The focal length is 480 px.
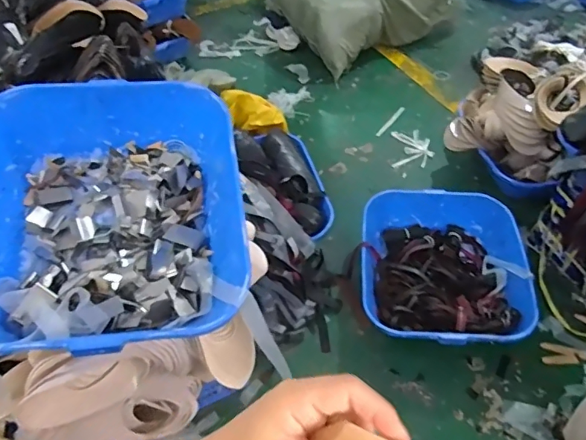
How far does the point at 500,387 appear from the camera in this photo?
4.645 ft

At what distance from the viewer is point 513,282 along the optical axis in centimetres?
149.7

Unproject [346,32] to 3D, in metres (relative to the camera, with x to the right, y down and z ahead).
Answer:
(0.242, -0.847, 2.173)

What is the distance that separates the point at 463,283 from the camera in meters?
1.54

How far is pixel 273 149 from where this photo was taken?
181.7 centimetres

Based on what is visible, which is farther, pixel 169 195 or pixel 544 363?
pixel 544 363

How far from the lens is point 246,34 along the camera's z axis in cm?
272.7

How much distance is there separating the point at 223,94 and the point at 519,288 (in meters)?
1.35

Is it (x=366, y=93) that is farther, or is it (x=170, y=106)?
(x=366, y=93)

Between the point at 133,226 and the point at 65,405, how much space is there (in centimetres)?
36.4

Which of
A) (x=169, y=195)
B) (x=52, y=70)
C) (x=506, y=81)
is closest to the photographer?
(x=169, y=195)

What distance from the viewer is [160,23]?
2330 mm

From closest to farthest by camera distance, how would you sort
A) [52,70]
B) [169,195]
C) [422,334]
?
[169,195] < [52,70] < [422,334]

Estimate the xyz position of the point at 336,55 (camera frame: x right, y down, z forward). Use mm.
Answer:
(204, -771, 2266)

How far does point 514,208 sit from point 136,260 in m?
1.38

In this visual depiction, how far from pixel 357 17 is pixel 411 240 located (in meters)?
1.09

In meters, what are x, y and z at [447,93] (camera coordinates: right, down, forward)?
(0.717, -0.585, 2.234)

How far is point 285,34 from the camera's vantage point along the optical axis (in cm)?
259.6

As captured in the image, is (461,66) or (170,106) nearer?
(170,106)

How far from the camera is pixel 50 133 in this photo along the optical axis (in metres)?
1.04

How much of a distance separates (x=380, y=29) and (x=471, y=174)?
3.017 ft

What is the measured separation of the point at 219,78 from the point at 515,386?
159.0cm

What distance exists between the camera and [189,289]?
948 millimetres
